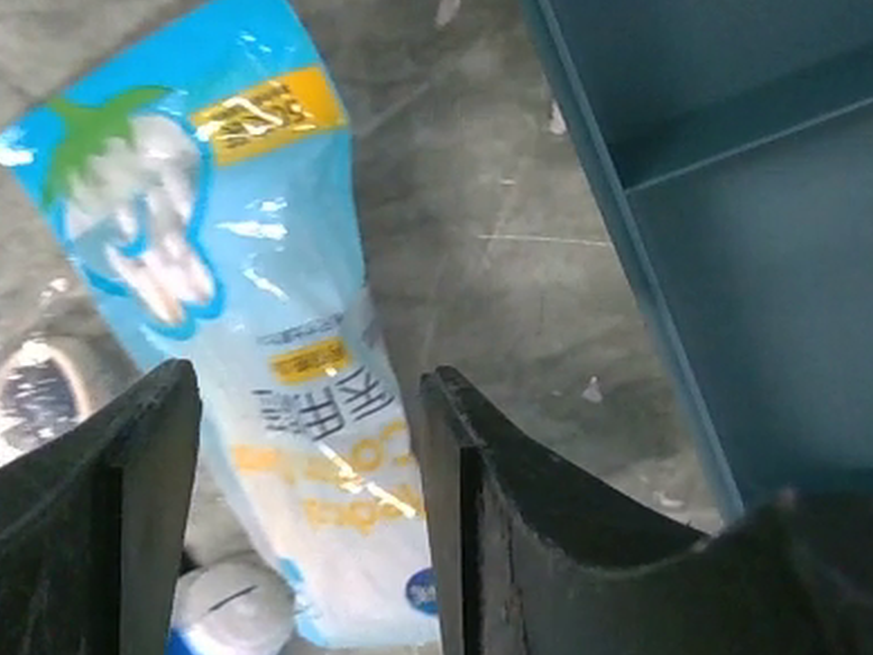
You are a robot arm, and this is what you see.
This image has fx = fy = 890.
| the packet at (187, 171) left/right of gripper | Left. |
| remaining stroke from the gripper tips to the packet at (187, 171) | 4 cm. |
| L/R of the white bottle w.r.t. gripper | Left. |
